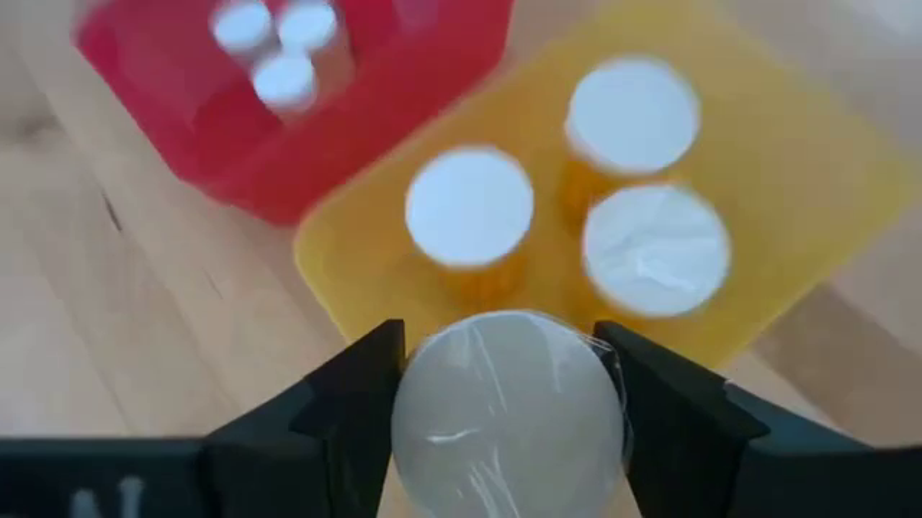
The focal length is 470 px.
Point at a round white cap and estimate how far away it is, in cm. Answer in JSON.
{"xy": [636, 110], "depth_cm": 16.8}
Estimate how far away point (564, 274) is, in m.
0.218
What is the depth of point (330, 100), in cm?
18.8
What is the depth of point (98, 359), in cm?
22.8
